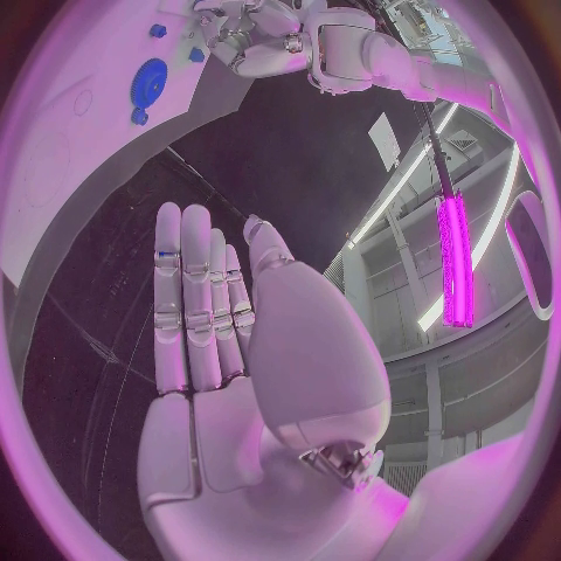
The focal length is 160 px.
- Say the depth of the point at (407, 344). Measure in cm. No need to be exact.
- around 184 centimetres
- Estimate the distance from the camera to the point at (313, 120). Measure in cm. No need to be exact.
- around 74 centimetres
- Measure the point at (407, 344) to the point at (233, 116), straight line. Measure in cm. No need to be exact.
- around 295 centimetres
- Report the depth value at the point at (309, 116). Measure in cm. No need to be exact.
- around 72 centimetres
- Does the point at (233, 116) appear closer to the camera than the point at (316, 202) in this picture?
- yes
